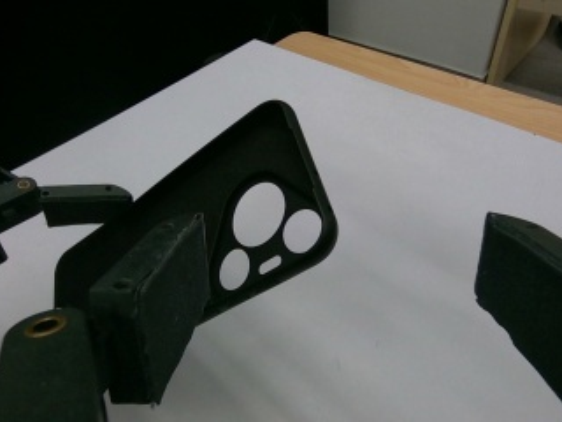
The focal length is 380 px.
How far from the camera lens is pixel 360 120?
1.339 ft

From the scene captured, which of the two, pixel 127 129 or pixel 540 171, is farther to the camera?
pixel 127 129

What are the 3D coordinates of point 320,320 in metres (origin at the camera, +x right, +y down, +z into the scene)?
(0.028, 0.076, 0.262)

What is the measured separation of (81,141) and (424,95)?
16.03 inches

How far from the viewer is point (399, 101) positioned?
1.381ft

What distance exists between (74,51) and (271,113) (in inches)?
40.23

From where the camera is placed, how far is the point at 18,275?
327 millimetres

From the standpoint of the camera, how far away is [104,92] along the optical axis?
109.6 cm

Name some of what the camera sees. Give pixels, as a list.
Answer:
- case (201, 238)

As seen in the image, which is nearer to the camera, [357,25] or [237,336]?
[237,336]

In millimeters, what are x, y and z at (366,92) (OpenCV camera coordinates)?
(101, -140, 443)

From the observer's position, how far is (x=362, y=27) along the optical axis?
1.624 m

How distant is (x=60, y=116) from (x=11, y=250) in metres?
0.812

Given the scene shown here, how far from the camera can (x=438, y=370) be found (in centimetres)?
22.8

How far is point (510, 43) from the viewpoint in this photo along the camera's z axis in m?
1.316

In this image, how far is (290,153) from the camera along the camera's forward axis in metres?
0.164

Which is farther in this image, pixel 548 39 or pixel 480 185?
pixel 548 39

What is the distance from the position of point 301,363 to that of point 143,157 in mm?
279
